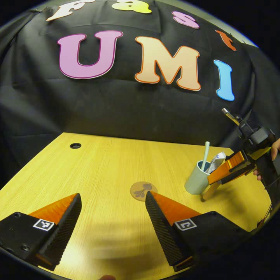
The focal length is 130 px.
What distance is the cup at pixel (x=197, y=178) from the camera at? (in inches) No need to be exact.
13
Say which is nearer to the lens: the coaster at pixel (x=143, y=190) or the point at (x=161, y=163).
coaster at pixel (x=143, y=190)
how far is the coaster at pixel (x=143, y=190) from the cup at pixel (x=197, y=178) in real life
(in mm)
170
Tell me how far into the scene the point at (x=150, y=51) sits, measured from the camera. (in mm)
429
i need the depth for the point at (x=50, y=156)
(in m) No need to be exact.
0.40
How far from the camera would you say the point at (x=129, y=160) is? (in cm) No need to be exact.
50
